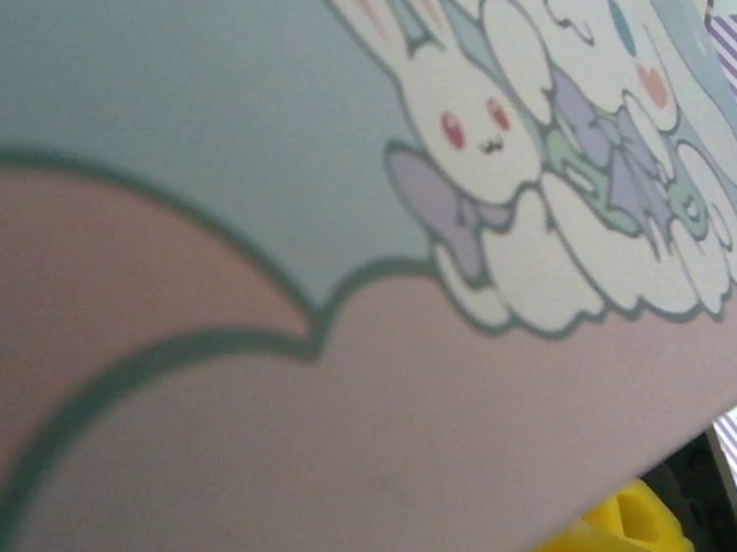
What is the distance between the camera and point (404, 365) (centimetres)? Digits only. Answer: 5.2
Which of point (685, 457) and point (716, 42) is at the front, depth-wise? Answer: point (685, 457)
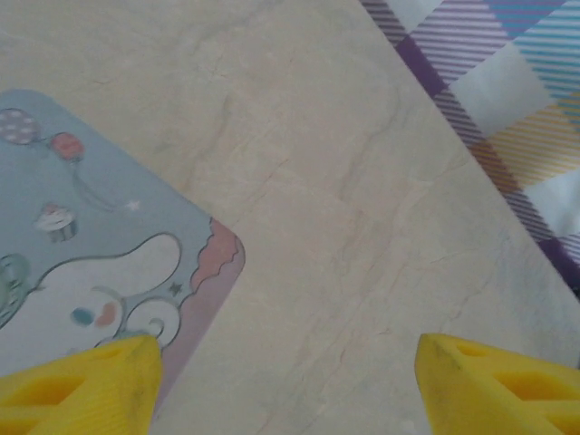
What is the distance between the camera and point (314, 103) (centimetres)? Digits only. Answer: 33.4
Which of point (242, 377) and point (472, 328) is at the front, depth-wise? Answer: point (242, 377)
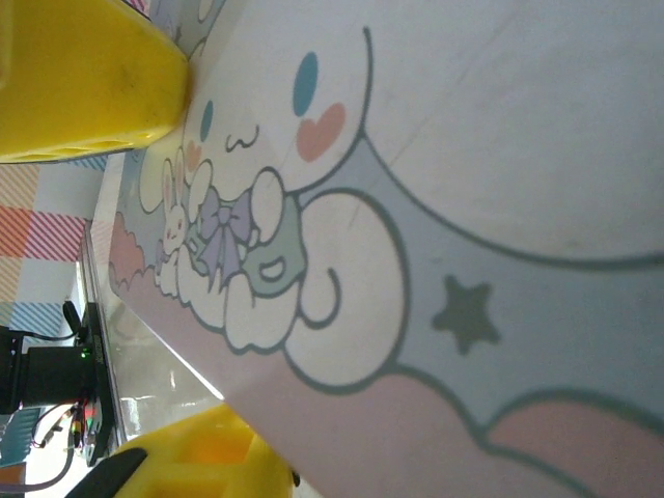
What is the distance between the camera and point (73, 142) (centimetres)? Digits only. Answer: 9.2
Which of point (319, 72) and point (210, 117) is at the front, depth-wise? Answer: point (319, 72)
